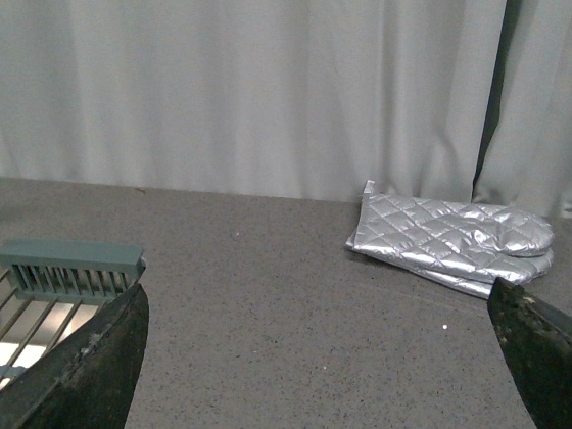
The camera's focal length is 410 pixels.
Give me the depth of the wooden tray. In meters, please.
Not in view
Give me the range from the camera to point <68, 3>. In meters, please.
0.543
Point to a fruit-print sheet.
Can't see any fruit-print sheet
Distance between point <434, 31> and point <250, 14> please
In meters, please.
0.240
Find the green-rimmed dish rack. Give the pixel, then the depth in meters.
<62, 276>, 0.492 m
